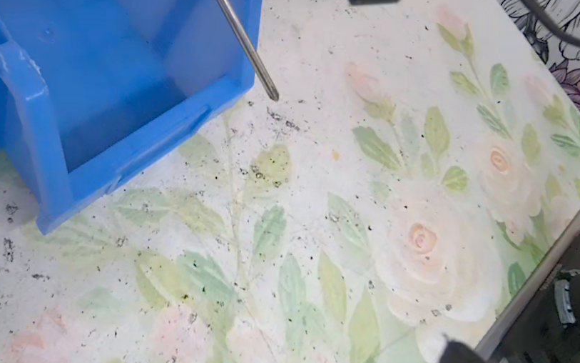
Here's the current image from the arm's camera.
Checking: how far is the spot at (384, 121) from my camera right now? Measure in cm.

45.6 cm

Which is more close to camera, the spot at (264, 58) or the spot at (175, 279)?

The spot at (175, 279)

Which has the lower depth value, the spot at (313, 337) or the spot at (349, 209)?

The spot at (313, 337)

